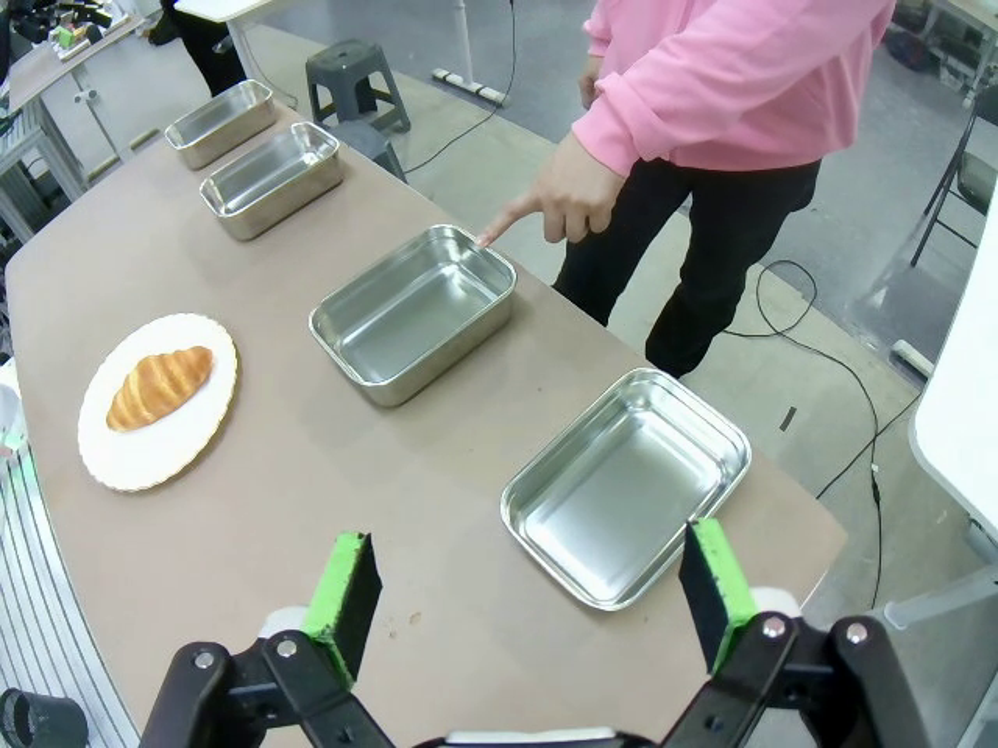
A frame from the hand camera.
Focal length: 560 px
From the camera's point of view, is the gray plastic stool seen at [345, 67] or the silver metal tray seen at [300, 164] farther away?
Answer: The gray plastic stool
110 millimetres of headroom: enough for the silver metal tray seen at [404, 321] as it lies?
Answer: Yep
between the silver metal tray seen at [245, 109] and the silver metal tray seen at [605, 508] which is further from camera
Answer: The silver metal tray seen at [245, 109]
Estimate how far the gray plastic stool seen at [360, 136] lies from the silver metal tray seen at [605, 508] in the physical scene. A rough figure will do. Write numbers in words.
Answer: One thousand four hundred forty-five millimetres
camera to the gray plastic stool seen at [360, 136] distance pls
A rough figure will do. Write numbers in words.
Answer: One thousand five hundred twenty millimetres
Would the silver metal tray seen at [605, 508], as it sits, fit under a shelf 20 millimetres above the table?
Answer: Nope
